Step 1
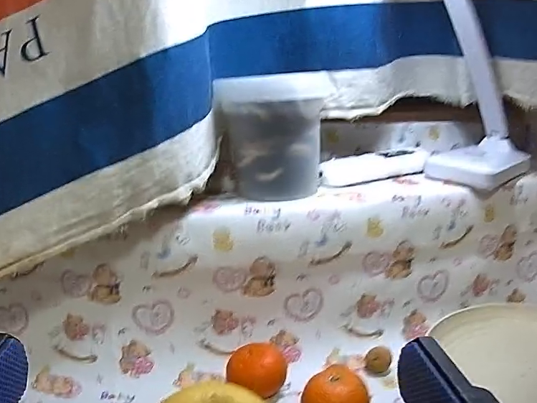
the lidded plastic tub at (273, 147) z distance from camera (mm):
363
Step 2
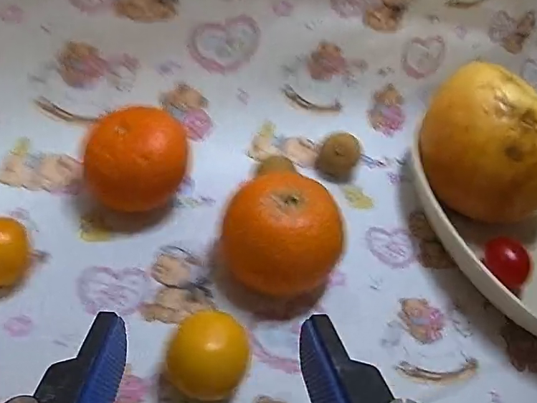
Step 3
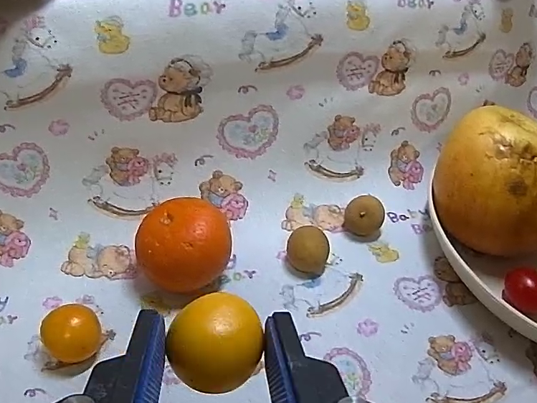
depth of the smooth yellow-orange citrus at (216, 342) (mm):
110
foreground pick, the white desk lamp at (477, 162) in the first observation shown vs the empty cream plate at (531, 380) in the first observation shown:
empty cream plate
